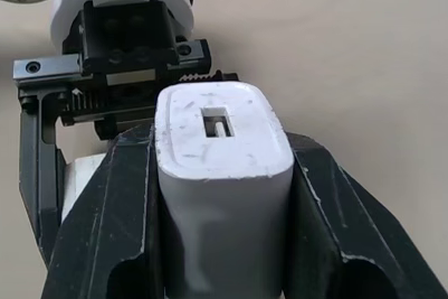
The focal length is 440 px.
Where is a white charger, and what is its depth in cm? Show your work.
Position in the image: (224, 155)
Edge pixels: (171, 217), (285, 217)
Size in pixels = 285 - 171 = 114 px
Real size ~ 1.8 cm
Distance = focal length * real size / size in pixels = 440 * 1.8 / 114 = 6.9 cm
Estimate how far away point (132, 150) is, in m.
0.077
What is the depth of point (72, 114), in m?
0.176
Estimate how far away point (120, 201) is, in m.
0.064
